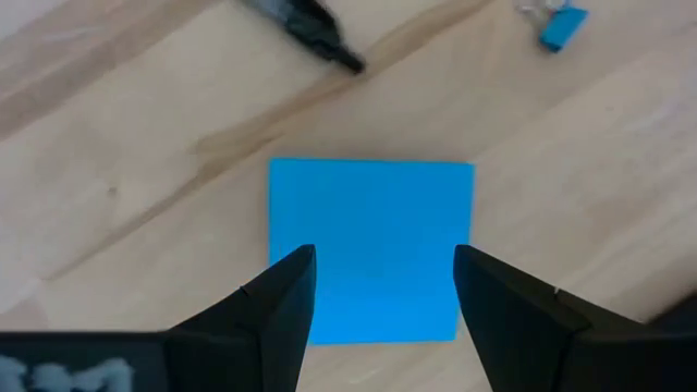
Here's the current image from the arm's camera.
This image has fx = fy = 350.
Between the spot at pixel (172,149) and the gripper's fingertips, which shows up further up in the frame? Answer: The spot at pixel (172,149)
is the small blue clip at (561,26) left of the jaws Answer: No
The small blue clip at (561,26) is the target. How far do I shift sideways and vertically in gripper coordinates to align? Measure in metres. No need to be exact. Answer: 0.07 metres to the right, 0.07 metres up
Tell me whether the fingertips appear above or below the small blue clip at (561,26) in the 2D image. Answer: Below
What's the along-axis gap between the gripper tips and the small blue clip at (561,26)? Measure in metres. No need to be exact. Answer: About 0.05 metres
